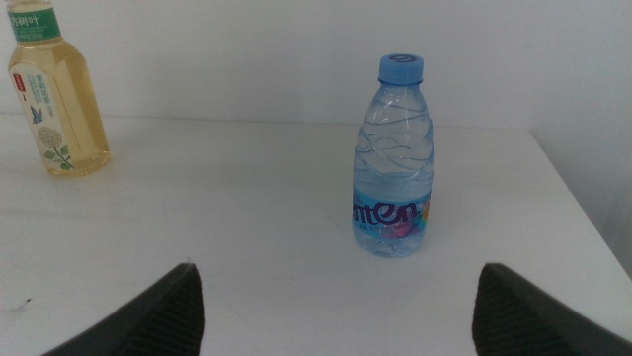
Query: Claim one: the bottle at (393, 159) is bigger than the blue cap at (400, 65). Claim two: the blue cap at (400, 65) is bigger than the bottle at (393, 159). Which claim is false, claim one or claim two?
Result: Claim two.
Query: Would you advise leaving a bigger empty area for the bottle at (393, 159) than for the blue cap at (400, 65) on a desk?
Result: Yes.
